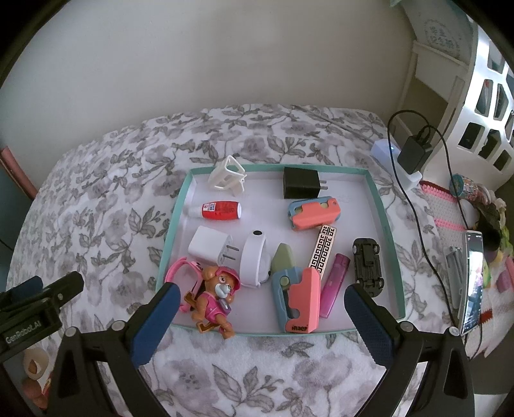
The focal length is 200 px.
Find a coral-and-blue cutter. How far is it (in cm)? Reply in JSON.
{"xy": [299, 300], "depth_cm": 19.0}
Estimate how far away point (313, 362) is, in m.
0.178
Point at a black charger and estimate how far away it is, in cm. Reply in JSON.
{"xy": [301, 183], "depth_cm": 26.9}
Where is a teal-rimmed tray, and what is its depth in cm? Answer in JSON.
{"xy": [379, 207], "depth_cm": 24.9}
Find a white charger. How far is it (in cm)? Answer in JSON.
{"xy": [210, 249], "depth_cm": 22.6}
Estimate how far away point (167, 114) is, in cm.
50.0
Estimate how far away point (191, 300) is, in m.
0.194
